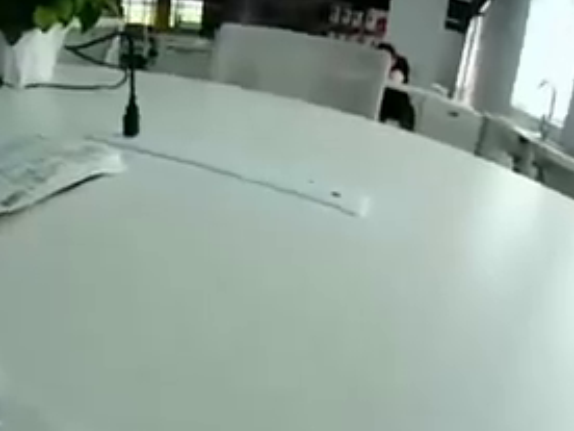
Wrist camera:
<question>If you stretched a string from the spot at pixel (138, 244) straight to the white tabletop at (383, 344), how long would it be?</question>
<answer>15.3 cm.</answer>
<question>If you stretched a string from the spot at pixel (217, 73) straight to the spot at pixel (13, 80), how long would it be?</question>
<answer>51.8 cm.</answer>
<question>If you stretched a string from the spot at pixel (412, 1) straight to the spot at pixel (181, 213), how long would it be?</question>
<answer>506.8 cm.</answer>
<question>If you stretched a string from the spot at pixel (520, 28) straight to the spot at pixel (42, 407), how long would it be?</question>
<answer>457.9 cm.</answer>
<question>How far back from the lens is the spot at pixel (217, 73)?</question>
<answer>111.2 cm.</answer>
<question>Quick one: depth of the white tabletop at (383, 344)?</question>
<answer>21.5 cm.</answer>
